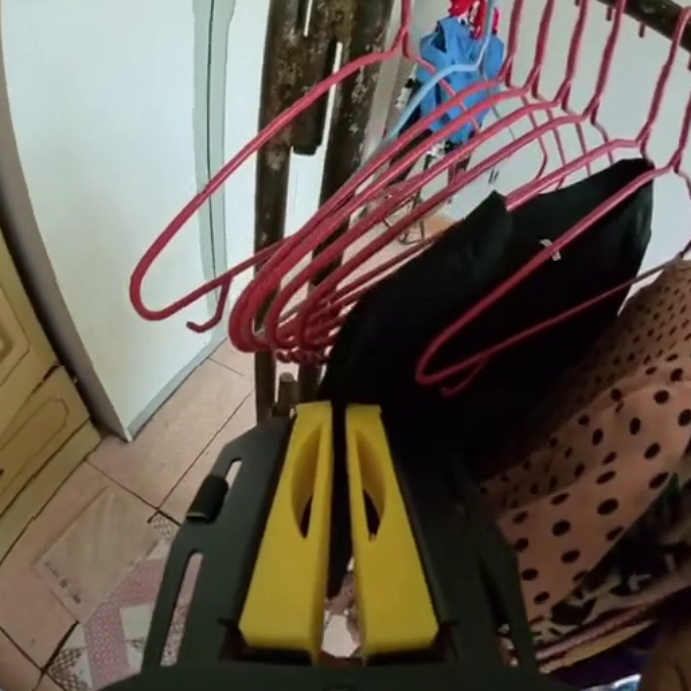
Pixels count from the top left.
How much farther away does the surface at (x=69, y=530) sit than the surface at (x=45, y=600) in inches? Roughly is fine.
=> 8 in.
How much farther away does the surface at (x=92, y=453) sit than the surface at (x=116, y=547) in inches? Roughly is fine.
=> 9 in.
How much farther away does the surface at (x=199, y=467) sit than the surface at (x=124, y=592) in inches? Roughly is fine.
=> 17 in.
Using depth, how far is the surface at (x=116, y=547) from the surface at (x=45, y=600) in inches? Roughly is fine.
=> 15 in.
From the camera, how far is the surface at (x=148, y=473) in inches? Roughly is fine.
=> 55 in.
